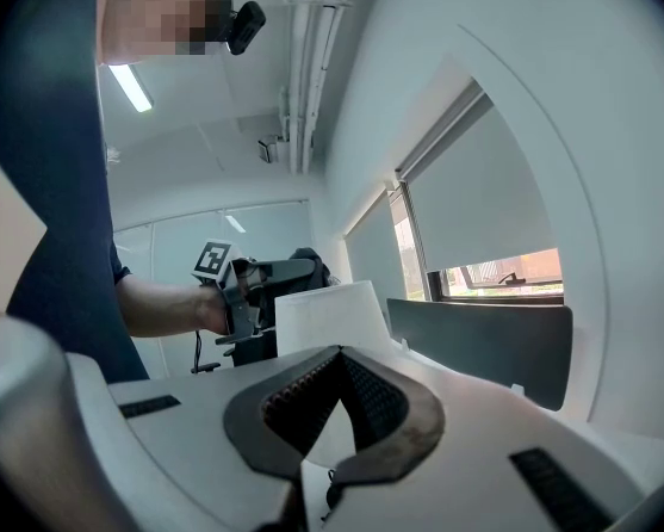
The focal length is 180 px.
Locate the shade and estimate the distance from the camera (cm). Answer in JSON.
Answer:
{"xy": [329, 317], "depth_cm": 15.0}

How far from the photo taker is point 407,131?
0.702 metres

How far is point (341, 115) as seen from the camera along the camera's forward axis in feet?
4.829

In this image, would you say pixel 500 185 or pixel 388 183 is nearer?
pixel 500 185

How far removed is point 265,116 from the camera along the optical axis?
2377 millimetres

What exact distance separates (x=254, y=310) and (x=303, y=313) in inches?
5.27

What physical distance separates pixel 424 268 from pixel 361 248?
96.4 cm

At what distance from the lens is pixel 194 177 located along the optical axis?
7.823ft

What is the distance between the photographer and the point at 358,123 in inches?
45.25

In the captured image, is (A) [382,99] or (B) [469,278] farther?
(B) [469,278]

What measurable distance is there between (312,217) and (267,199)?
0.743m

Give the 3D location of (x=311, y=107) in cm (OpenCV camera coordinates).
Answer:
(-22.7, -155.5, 142.9)

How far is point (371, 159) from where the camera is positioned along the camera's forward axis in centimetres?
105.8

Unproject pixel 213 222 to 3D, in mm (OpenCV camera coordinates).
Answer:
(-1771, -635, 2420)

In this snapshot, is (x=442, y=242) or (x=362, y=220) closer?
(x=442, y=242)

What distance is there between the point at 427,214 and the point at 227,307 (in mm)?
994

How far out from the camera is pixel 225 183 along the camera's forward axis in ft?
8.117

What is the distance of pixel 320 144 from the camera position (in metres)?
2.556
